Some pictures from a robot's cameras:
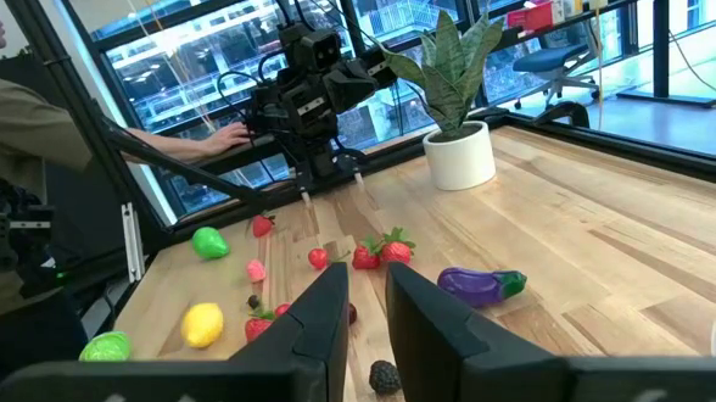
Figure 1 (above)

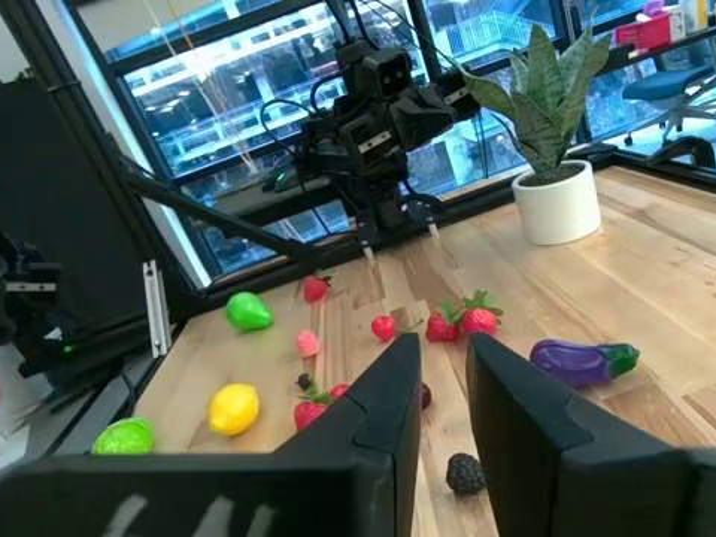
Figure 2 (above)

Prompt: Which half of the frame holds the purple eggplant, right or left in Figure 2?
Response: Right

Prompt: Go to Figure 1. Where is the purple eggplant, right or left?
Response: Right

